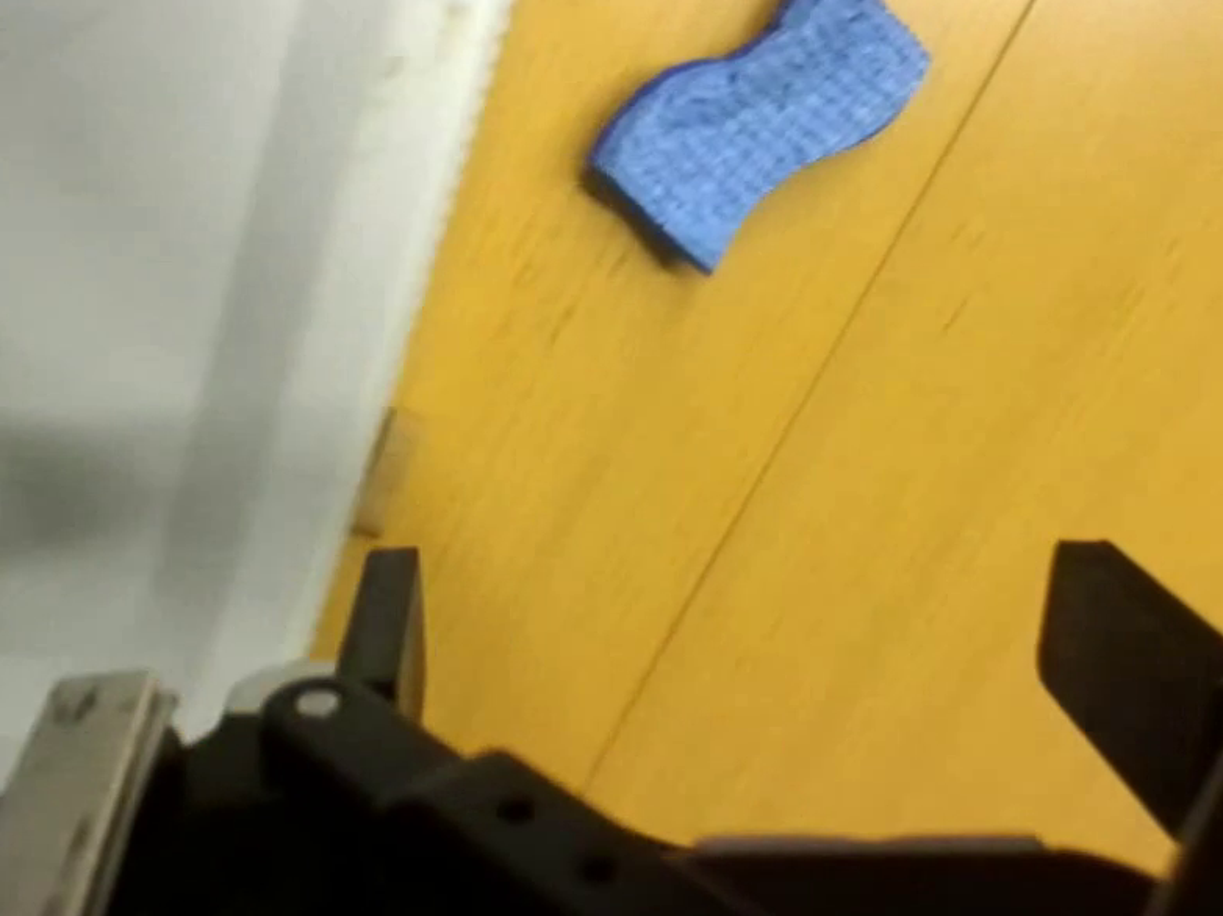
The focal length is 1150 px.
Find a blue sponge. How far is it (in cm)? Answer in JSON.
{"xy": [762, 111], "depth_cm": 41.3}
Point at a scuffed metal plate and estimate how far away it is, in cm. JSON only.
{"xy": [43, 844], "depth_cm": 9.4}
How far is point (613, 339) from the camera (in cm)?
44.6
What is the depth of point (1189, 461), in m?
0.497
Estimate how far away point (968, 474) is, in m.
0.487
